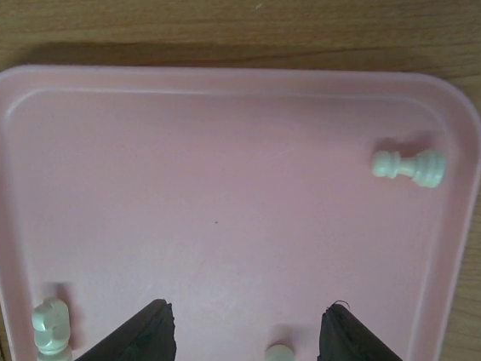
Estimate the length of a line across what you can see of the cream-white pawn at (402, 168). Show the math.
Actual size ≈ 2.9 cm
Endpoints: (372, 168), (444, 168)
Size in the image = 444 − 372 = 72 px
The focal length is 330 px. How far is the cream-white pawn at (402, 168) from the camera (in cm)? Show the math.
Depth = focal length × actual size ÷ size in the image = 330 × 2.9 ÷ 72 = 13.3 cm
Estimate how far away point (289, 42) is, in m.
0.139
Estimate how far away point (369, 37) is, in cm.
13.7
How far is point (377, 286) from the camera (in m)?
0.167
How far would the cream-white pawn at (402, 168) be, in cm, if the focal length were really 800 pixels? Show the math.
Depth = focal length × actual size ÷ size in the image = 800 × 2.9 ÷ 72 = 32.2 cm
